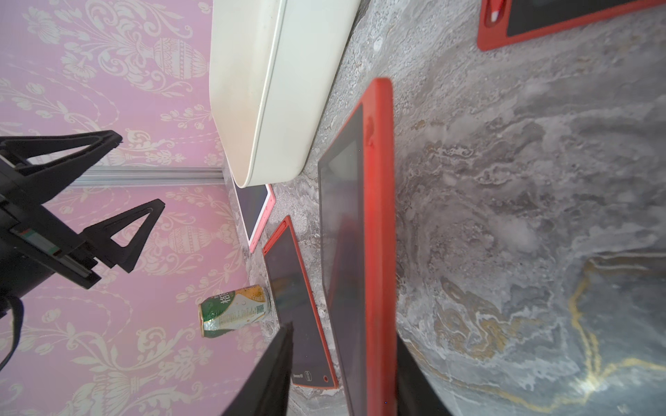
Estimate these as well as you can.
You're trying to reach the red tablet near x=528, y=19. Move left or right? Format: JSON
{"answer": "right"}

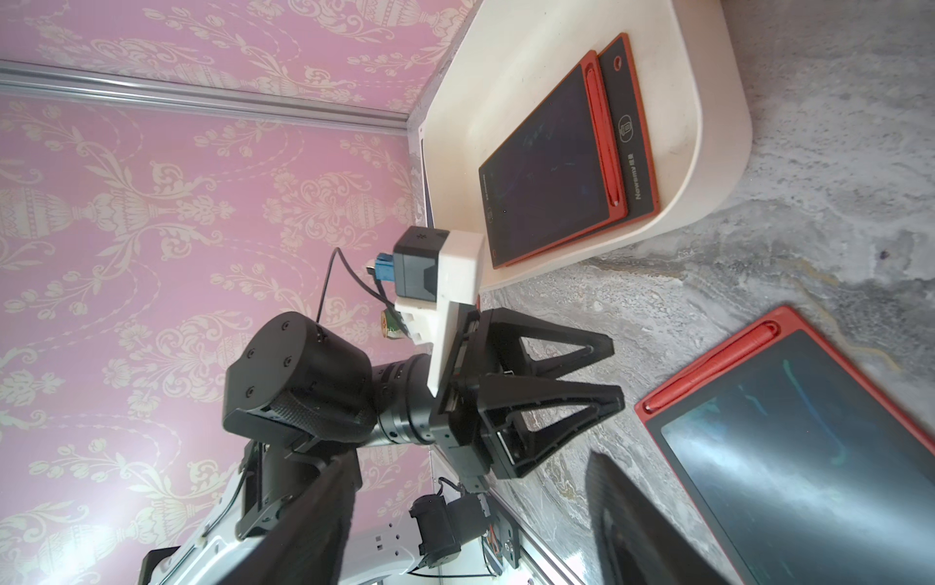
You're trying to reach the tablet near x=803, y=464. Move left or right? Format: JSON
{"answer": "right"}

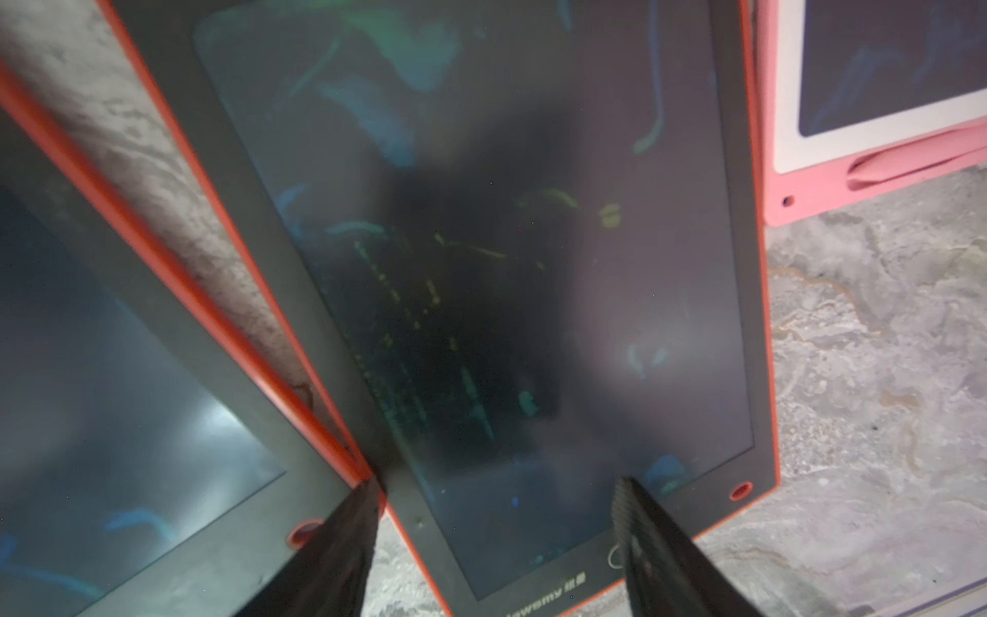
You're trying to reach the pink-framed tablet near x=872, y=73. Move left or right? Format: JSON
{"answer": "right"}

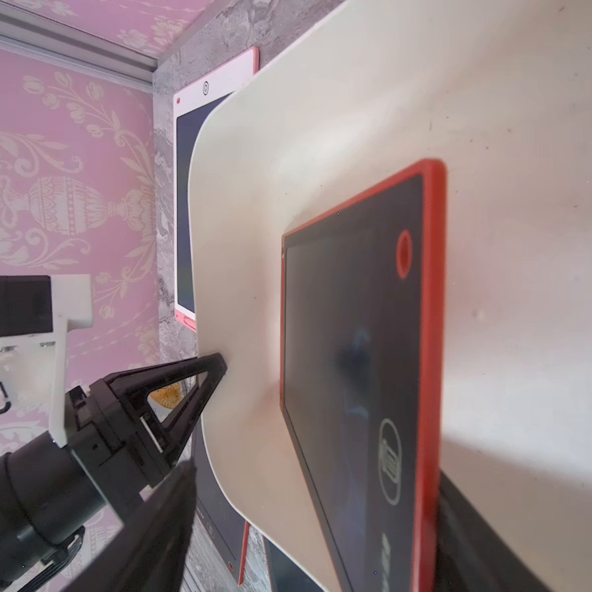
You're trying to reach the tablet near x=203, y=95. Move left or right? Format: JSON
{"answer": "left"}

